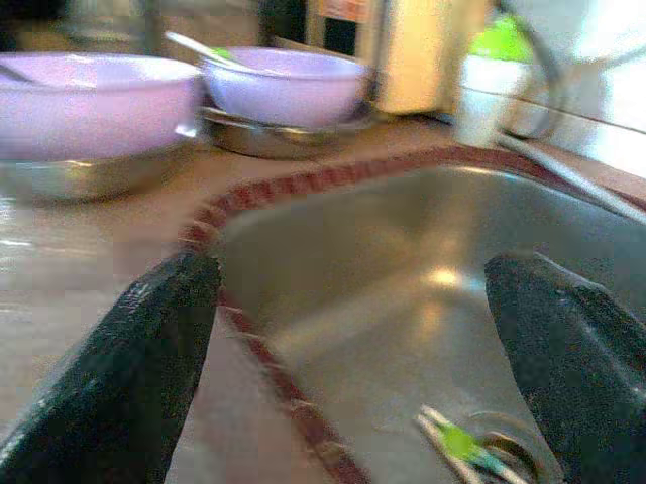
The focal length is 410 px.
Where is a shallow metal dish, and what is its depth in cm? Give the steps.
Pixel: (238, 135)
Endpoints: (208, 133), (356, 133)
Size in the image = 356 - 208 = 148 px
Physical size: about 12.1 cm
Distance = focal length * physical size / size in the image = 410 * 12.1 / 148 = 33.5 cm
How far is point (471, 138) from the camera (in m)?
0.402
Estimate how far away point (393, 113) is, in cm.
42.0
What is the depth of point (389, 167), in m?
0.360
